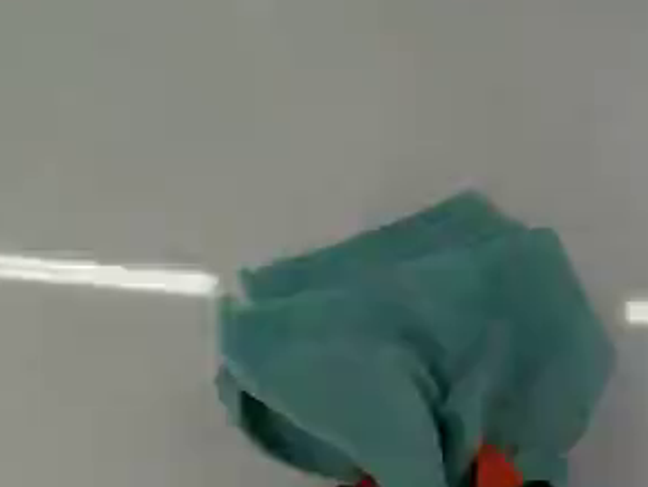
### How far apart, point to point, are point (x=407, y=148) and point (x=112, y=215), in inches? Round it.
7 inches

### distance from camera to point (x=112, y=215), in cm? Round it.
33 centimeters from the camera.

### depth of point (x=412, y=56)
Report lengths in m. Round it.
Somewhere near 0.34 meters.

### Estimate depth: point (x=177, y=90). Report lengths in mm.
It's roughly 363 millimeters from the lens.

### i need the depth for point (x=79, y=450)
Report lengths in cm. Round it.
Approximately 27 centimeters.

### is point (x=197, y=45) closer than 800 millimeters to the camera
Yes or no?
yes

